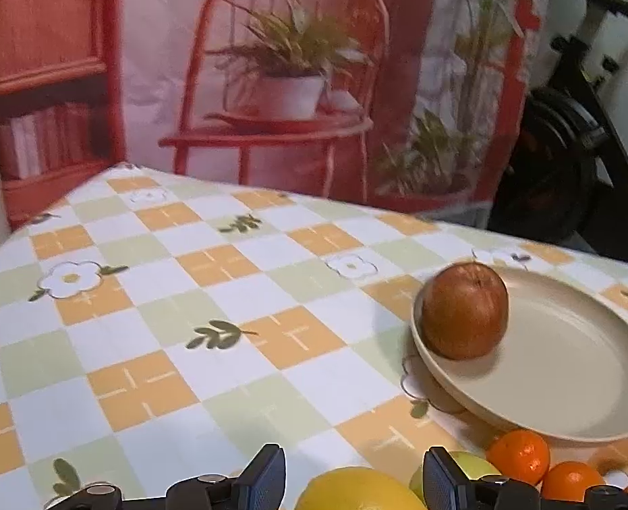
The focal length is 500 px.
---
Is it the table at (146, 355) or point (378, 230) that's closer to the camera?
When the table at (146, 355) and point (378, 230) are compared by distance to the camera, the closer is the table at (146, 355).
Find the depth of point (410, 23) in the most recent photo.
From the lens, point (410, 23) in the most recent photo is about 38.6 inches away.
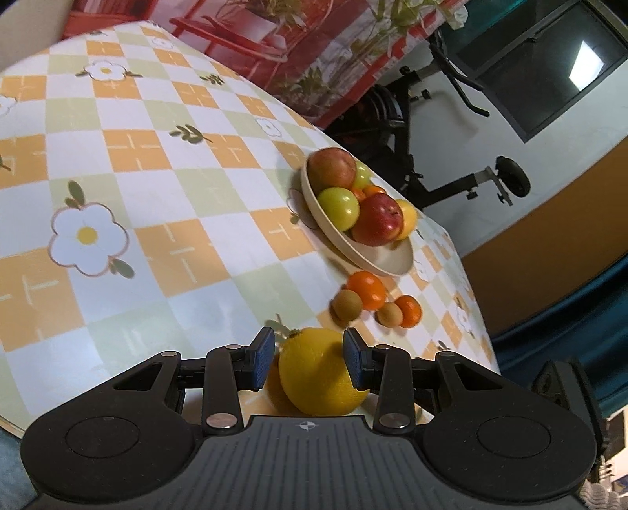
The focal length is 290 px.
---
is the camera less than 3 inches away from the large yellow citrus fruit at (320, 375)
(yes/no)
no
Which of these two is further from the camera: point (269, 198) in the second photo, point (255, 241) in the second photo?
When point (269, 198) in the second photo and point (255, 241) in the second photo are compared by camera distance, the farther is point (269, 198) in the second photo.
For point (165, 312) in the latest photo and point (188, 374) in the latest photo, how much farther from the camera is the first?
How much farther point (165, 312) in the latest photo is than point (188, 374) in the latest photo from the camera: 2.9 inches.
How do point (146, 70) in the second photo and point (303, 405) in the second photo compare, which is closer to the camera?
The nearer to the camera, of point (146, 70) in the second photo and point (303, 405) in the second photo, is point (303, 405) in the second photo.
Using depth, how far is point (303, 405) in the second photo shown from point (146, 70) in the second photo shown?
A straight line from point (303, 405) in the second photo shown to point (146, 70) in the second photo shown would be 15.6 inches long.
